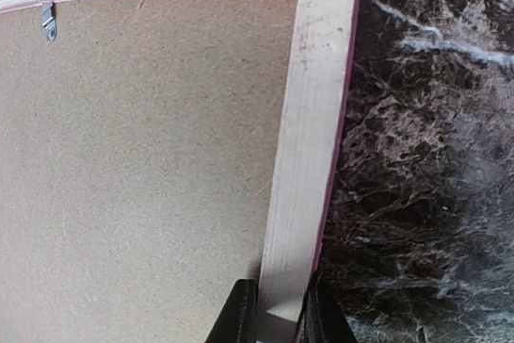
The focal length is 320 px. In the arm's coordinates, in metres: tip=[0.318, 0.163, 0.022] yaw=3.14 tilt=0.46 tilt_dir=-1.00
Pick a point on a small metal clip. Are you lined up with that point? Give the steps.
Small metal clip: pixel (48, 15)
Spot straight below the gripper: (289, 275)
Gap right in the image ~ -0.107 m
Gap up in the image ~ 0.103 m
Image right, in the arm's axes = (cos(yaw), sin(yaw)) = (cos(3.14), sin(3.14)) = (-1.000, 0.002)
Image up, in the arm's axes = (-sin(yaw), cos(yaw)) = (-0.002, -1.000)
Move = gap right * image right + gap up * image up = -0.107 * (-1.000, 0.002) + 0.103 * (-0.002, -1.000) = (0.107, -0.103) m
Target = tip + move = (0.318, 0.163) + (0.107, -0.103) = (0.425, 0.060) m
Length of the move = sqrt(0.107**2 + (-0.103)**2) = 0.149 m
Lined up (within 0.02 m)? 0.149 >= 0.02, so no
